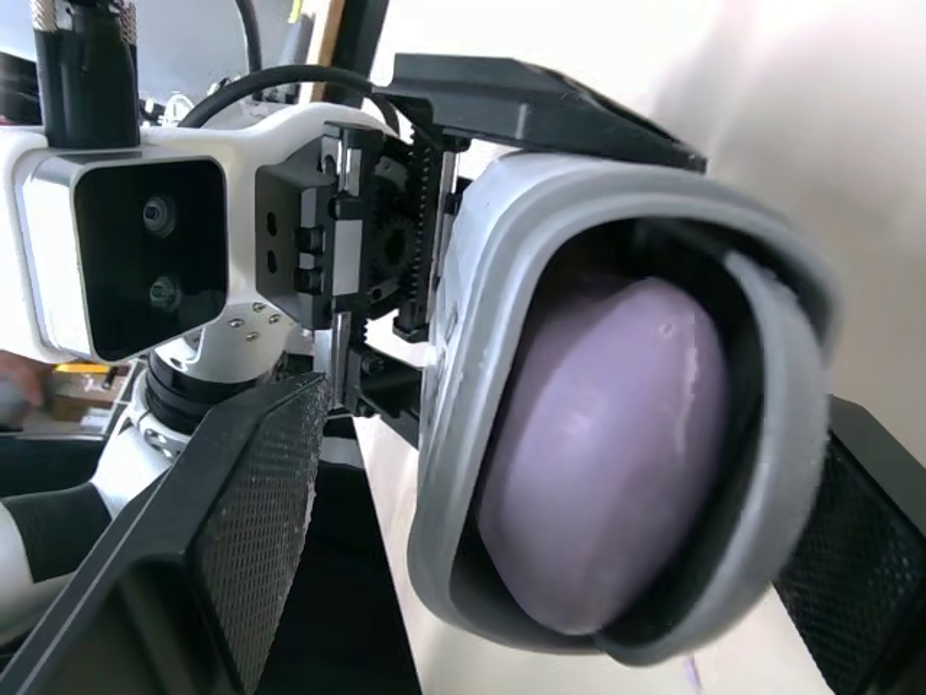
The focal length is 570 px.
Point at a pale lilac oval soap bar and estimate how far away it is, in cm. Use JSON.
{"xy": [606, 451], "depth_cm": 5.6}
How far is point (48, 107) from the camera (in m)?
0.107
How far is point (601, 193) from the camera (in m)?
0.060
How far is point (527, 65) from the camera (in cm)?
9.4
